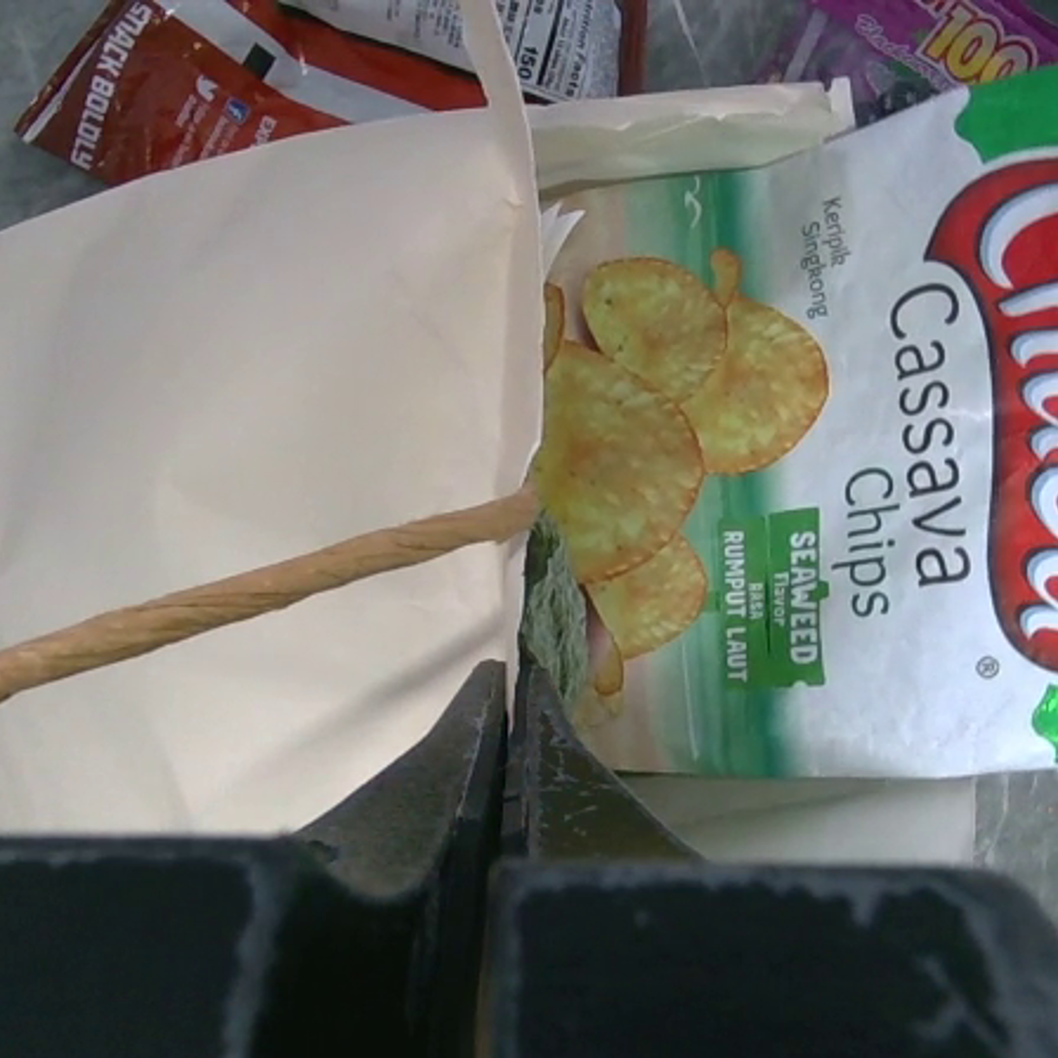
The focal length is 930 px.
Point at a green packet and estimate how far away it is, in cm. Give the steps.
Position in the image: (926, 459)
Opposite edges: (918, 107), (918, 775)
Size in pixels = 775 - 107 = 668 px
Real size ≈ 19.0 cm
Distance from the camera = focal length * real size / size in pixels = 930 * 19.0 / 668 = 26.5 cm
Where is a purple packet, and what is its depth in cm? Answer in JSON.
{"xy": [900, 53], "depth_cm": 38.7}
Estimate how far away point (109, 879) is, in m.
0.03
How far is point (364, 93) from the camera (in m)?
0.37
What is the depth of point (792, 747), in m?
0.26
